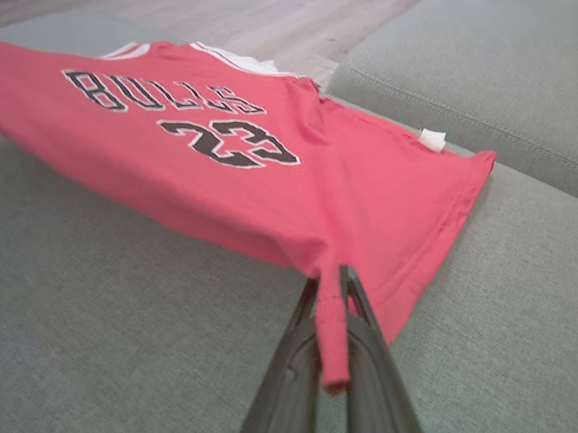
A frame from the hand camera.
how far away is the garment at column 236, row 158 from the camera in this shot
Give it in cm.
24.5 centimetres
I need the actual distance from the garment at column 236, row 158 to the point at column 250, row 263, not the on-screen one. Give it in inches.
3.0 inches
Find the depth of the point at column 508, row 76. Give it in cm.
45.4 centimetres
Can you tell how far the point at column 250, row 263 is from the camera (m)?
0.227 metres
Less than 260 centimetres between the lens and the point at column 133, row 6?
yes
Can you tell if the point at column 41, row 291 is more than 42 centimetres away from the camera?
no
